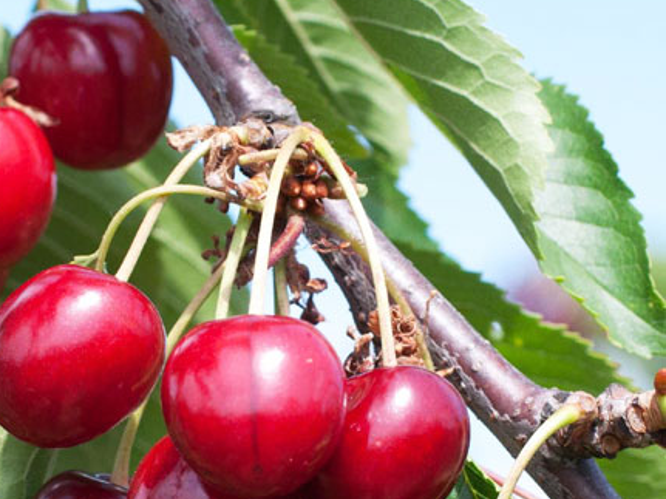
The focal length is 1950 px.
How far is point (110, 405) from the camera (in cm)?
21.9
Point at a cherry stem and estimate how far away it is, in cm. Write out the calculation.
Position in the image: (138, 414)
Endpoints: (112, 479), (220, 263)
Span in pixels = sqrt((220 - 112)^2 + (479 - 263)^2) = 241 px
Actual span: about 3.0 cm
Distance from the camera = focal length * actual span / span in pixels = 1950 * 3.0 / 241 = 24.3 cm
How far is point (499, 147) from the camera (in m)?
0.264
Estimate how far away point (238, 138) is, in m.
0.233
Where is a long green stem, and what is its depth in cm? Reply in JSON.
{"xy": [506, 496], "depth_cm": 21.5}
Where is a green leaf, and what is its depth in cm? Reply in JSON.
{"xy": [368, 11], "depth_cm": 29.2}
